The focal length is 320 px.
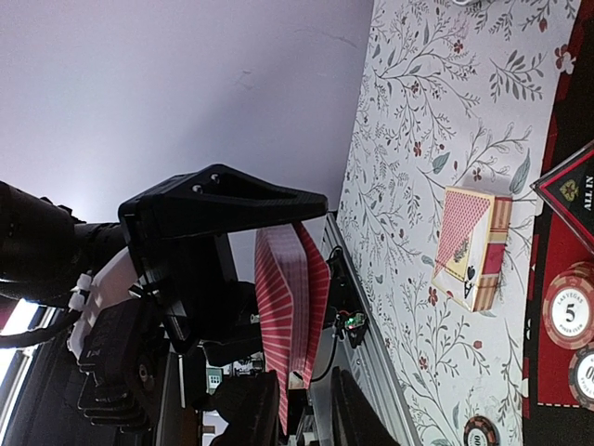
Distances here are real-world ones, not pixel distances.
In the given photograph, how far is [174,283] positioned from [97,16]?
22.92 inches

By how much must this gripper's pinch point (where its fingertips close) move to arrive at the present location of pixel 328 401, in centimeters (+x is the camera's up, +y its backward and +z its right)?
(-36.7, -56.1, 6.7)

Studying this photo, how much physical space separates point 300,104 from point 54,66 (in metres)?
0.52

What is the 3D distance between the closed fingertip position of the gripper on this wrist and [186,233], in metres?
0.09

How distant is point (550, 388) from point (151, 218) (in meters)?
0.26

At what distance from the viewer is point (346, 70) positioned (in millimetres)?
557

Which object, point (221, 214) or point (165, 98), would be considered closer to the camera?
point (221, 214)

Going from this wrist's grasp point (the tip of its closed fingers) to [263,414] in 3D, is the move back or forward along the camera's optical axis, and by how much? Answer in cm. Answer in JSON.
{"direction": "back", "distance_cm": 2.5}

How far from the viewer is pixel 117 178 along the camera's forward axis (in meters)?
0.62

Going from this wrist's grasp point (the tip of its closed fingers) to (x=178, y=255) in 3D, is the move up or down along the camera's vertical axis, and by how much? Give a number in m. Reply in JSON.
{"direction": "up", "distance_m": 0.034}

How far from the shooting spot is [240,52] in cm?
51.6

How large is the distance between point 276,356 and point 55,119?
696 millimetres

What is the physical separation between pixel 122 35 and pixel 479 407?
73.5 centimetres

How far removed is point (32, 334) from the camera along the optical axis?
8.7 cm

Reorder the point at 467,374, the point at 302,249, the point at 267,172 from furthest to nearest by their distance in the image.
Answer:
1. the point at 267,172
2. the point at 467,374
3. the point at 302,249

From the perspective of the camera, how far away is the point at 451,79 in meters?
0.26

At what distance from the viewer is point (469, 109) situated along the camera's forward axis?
242 mm

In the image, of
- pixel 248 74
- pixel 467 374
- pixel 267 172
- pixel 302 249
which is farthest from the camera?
pixel 267 172

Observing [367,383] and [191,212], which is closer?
[191,212]

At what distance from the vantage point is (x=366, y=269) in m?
0.49

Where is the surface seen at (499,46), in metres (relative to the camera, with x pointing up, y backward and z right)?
(0.139, -0.191, 0.161)

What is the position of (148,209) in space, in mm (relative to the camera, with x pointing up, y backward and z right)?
(6, -138, -71)

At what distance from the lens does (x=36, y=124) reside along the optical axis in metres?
0.51

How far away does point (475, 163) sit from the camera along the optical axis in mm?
239

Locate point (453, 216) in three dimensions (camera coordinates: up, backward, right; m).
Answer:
(0.004, -0.243, 0.129)

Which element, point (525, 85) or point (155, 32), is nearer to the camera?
point (525, 85)

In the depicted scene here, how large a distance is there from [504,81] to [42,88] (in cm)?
76.7
